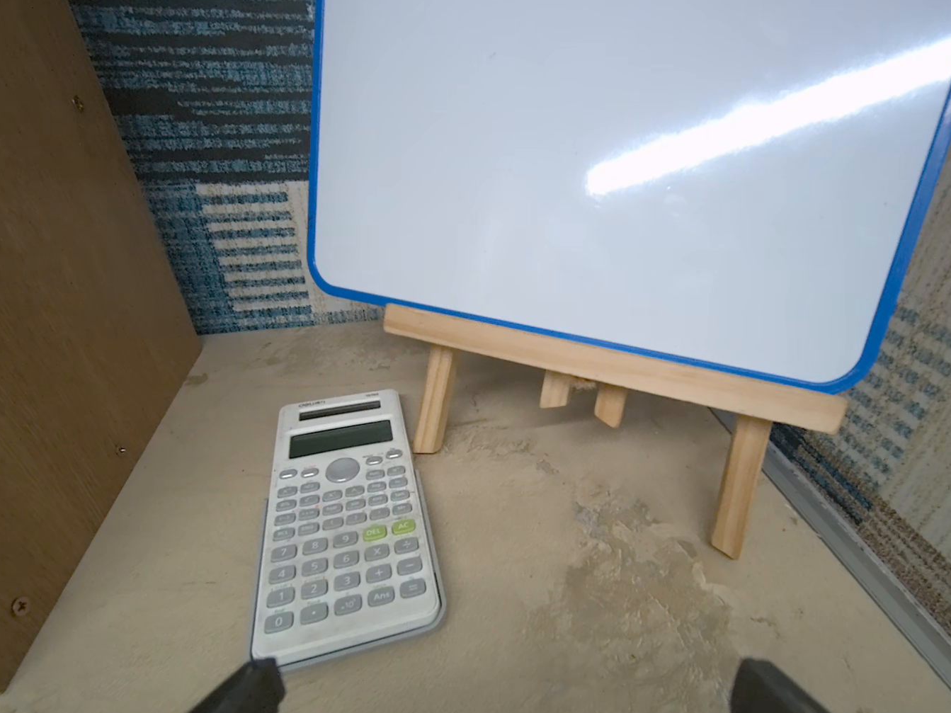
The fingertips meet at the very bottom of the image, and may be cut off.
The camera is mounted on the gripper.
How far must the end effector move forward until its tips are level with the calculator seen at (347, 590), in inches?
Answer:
3.9 inches forward.
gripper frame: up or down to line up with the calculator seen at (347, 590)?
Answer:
It's down.
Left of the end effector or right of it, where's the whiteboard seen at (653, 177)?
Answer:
Right, judging by the image.
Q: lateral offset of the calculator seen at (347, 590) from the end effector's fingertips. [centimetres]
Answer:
Approximately 7.4 centimetres left.
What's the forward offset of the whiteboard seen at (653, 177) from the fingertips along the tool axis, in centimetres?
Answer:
17.8 centimetres ahead.
